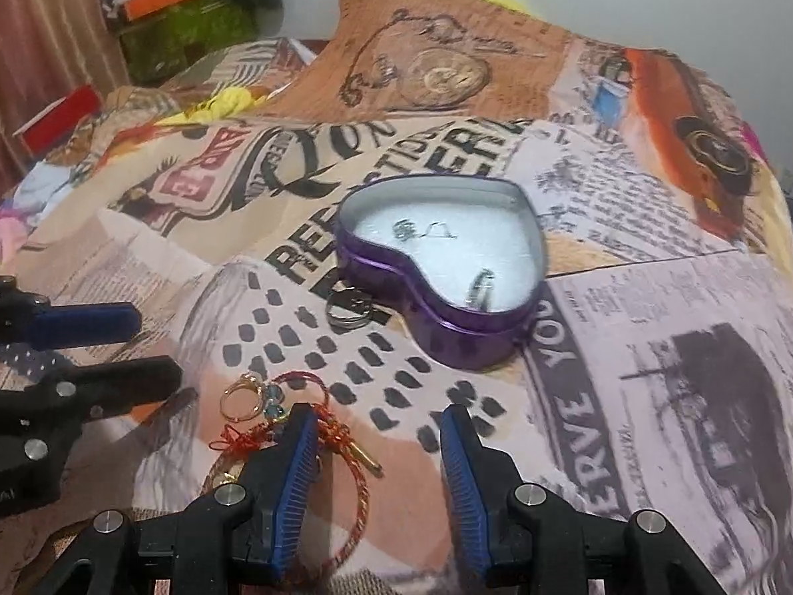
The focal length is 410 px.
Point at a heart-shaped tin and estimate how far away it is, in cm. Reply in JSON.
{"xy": [447, 329], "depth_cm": 15.7}
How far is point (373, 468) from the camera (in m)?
0.133
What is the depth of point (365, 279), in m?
0.187
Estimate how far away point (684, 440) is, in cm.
13.3
